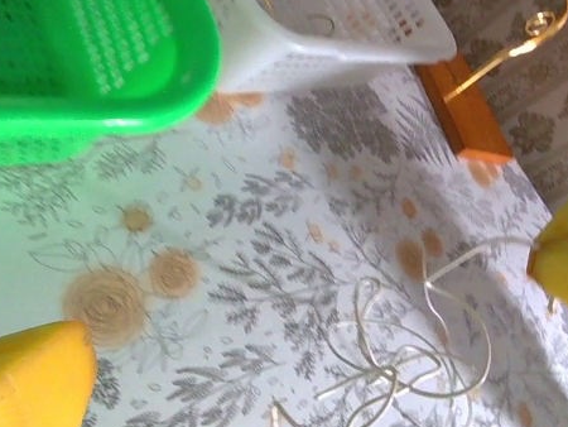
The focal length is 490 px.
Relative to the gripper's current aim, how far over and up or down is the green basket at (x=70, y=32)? 16.3 centimeters to the left / 1.2 centimeters up
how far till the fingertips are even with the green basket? 23.8 centimeters
